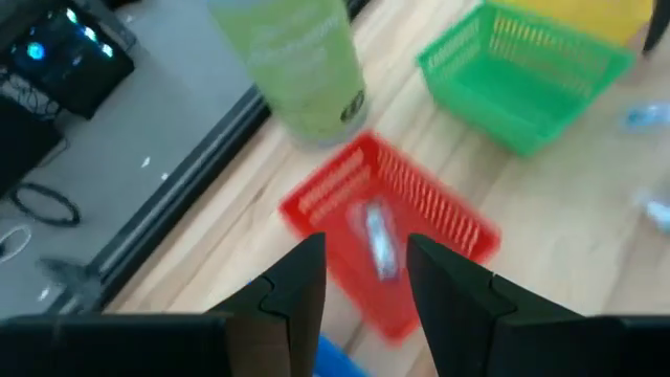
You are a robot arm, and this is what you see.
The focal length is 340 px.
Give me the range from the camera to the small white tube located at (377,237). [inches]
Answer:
Approximately 12.4 inches.
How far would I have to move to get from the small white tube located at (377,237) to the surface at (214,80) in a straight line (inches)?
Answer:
Approximately 70.1 inches.
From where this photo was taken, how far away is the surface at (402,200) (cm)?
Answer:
Approximately 33.3 centimeters.
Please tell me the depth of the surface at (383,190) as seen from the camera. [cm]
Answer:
Approximately 34.3 centimeters.
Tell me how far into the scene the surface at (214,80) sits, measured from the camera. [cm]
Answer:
Approximately 181.8 centimeters.
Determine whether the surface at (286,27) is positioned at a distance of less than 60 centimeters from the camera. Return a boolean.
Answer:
True
